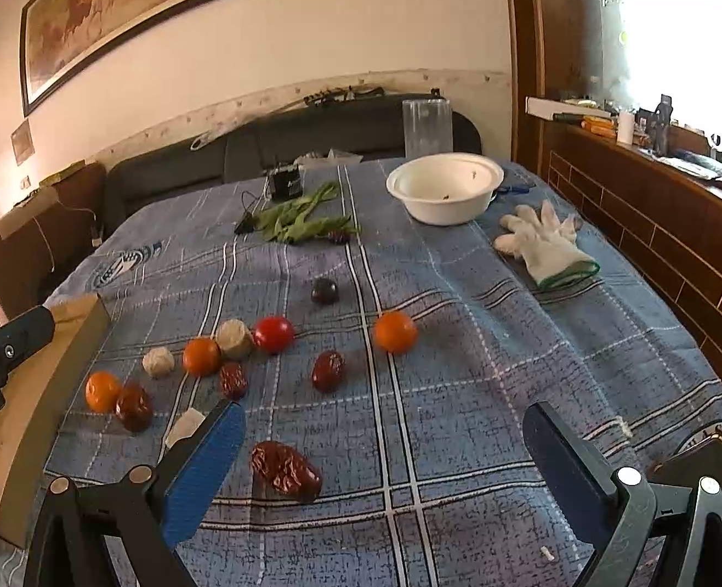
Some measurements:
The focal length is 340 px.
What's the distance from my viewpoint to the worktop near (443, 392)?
roughly 209 mm
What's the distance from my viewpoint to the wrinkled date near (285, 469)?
roughly 154 mm
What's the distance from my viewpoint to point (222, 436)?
roughly 89 mm
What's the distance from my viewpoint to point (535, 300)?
roughly 247 mm
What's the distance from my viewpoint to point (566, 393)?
roughly 174 mm
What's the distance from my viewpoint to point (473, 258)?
roughly 323 mm
